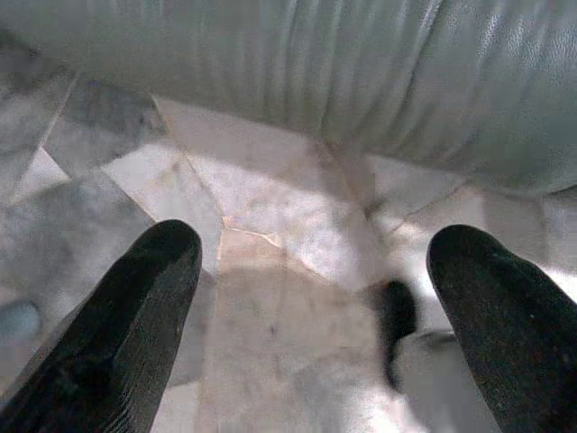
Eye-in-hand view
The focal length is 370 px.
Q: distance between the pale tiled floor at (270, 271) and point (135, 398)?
roughly 63.3cm

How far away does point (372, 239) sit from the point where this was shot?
Depth: 66.8cm.

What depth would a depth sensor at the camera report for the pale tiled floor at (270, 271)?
Estimated at 69.6cm.

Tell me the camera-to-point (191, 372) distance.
About 70.4cm from the camera.

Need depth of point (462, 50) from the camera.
Roughly 22.4cm from the viewpoint.

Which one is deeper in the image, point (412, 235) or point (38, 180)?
Point (38, 180), I'd say.

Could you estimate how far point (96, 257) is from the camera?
Roughly 75.3cm.

